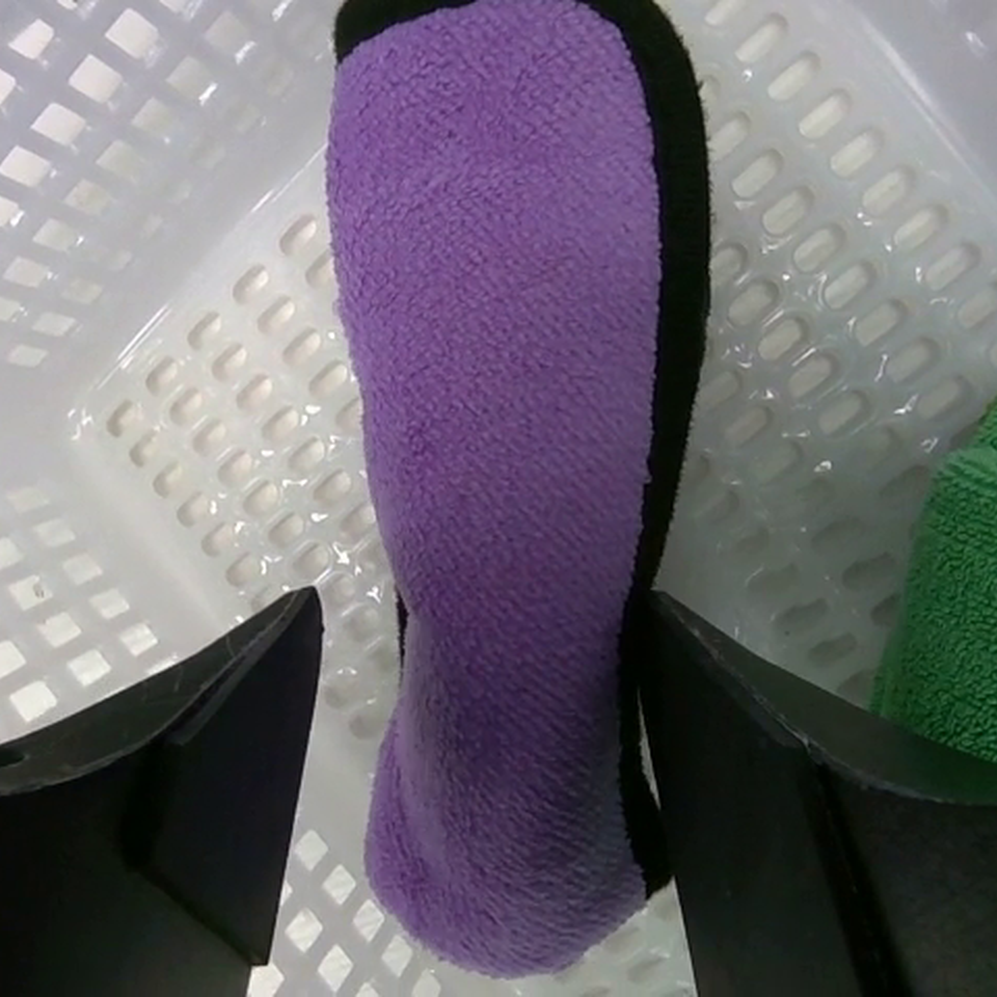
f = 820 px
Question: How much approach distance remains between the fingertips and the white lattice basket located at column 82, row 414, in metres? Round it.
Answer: 0.06 metres

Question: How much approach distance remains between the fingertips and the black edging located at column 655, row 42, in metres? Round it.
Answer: 0.04 metres

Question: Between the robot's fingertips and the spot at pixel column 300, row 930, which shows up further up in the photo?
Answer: the robot's fingertips

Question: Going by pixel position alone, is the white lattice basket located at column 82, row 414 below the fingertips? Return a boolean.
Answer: false

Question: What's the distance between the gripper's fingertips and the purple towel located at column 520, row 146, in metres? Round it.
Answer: 0.08 metres

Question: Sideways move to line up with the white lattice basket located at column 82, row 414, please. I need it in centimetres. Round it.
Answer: 10 centimetres left

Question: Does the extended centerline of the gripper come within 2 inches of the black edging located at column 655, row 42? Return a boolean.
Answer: false

